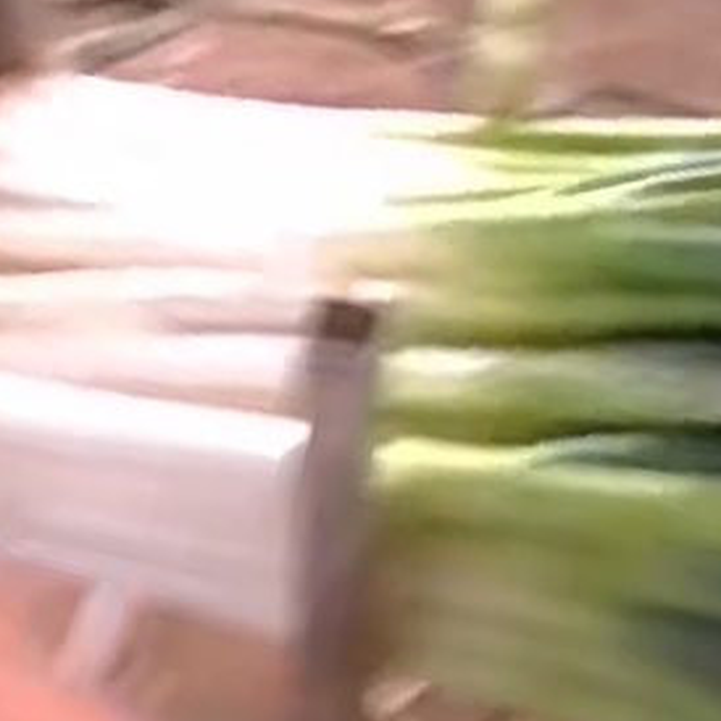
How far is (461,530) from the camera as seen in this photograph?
1.966 feet

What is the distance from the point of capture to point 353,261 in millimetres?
666

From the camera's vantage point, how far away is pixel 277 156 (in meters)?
0.755

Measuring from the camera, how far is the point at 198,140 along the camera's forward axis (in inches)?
29.71

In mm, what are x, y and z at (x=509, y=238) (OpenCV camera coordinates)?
(57, -47, 651)

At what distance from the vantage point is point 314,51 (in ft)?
3.817

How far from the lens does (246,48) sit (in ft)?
3.846

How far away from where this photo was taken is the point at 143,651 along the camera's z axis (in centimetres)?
87.4

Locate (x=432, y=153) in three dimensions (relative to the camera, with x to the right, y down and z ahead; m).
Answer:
(0.032, -0.091, 0.750)

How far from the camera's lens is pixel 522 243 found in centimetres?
65.0

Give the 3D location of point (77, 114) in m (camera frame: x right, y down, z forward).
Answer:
(-0.124, -0.108, 0.751)

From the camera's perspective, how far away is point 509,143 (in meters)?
0.753
